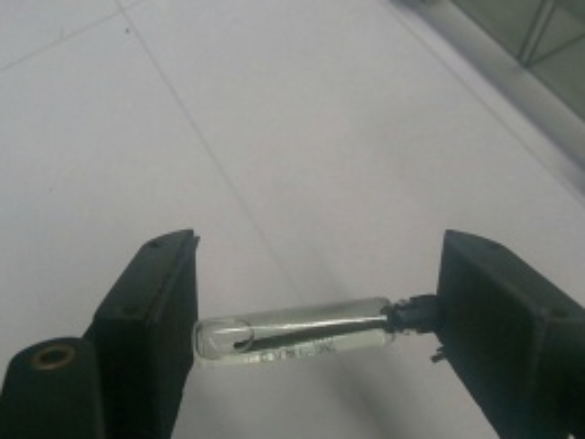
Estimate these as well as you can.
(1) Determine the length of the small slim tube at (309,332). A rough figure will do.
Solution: Approximately 3 centimetres.
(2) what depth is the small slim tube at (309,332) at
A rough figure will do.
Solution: That's 8 centimetres.
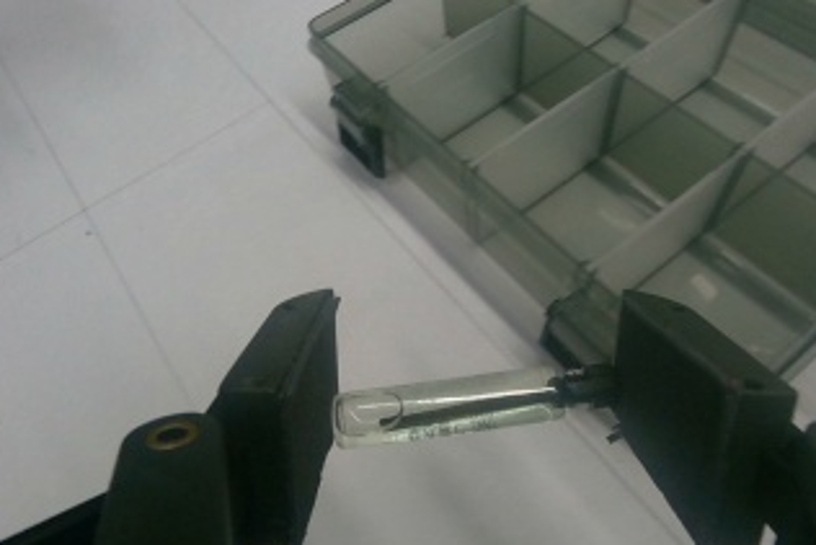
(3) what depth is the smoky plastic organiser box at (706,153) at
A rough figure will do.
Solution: That's 17 centimetres.
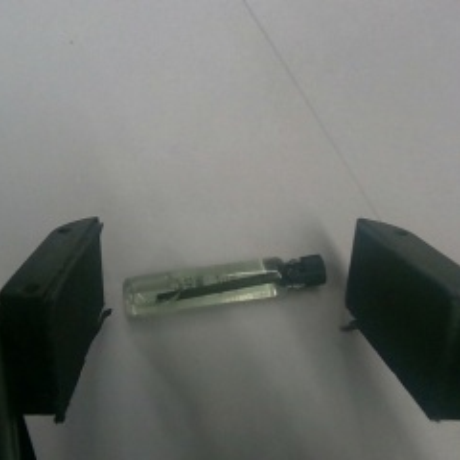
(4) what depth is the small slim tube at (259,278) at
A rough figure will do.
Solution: That's 11 centimetres.
